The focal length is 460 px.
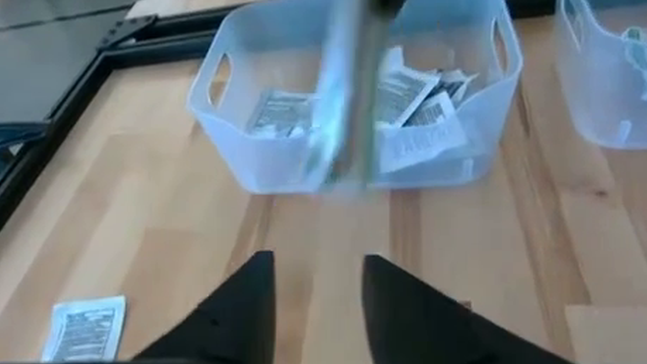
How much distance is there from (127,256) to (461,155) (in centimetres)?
23.5

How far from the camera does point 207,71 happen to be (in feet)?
1.03

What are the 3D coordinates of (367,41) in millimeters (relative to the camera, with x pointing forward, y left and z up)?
(136, -12, 41)

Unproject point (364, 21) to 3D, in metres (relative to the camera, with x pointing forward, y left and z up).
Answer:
(0.136, -0.012, 0.047)

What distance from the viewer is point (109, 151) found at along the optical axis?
400 millimetres

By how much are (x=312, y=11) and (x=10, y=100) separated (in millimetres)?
2554

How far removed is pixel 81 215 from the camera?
1.143 feet

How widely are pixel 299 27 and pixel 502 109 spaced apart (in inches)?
7.46

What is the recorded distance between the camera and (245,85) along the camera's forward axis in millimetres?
376

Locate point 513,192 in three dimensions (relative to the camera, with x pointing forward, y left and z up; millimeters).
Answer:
(294, -117, -7)

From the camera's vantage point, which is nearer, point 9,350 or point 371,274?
point 371,274

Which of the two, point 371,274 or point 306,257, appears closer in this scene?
point 371,274

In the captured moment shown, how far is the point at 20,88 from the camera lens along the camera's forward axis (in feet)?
7.76

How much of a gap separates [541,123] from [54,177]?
15.67 inches

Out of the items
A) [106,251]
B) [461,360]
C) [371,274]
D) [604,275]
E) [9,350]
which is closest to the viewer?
[461,360]

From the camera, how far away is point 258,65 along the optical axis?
39.0cm

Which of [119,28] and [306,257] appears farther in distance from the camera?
[119,28]

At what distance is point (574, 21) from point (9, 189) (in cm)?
44.7

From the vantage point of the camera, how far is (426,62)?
0.38 m

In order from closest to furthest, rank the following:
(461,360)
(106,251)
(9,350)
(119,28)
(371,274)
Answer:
(461,360)
(371,274)
(9,350)
(106,251)
(119,28)

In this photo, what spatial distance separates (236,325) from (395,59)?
0.34 m

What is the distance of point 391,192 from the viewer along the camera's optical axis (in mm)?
311

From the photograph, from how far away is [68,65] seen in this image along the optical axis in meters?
2.44
